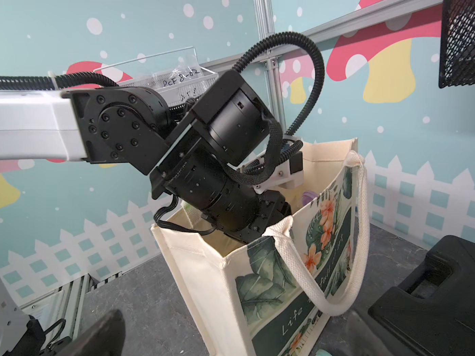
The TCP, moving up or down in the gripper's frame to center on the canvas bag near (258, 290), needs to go 10.9 cm down.
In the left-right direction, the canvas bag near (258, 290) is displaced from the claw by 2.3 cm right.
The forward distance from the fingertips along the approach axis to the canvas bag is 11.9 cm.
